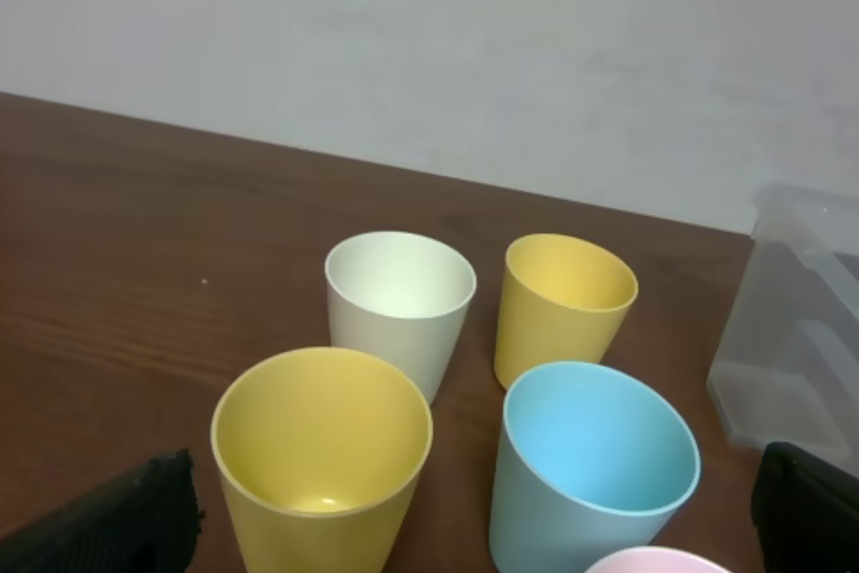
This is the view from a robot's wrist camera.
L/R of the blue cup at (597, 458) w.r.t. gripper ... right
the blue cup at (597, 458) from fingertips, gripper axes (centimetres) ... right: 6.3; down: 12.6; forward: 13.5
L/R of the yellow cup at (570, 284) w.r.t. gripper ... right
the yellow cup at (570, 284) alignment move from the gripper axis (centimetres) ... right: 6.6; down: 9.3
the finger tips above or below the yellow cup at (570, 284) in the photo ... below
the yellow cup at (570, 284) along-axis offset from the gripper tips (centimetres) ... 24.7
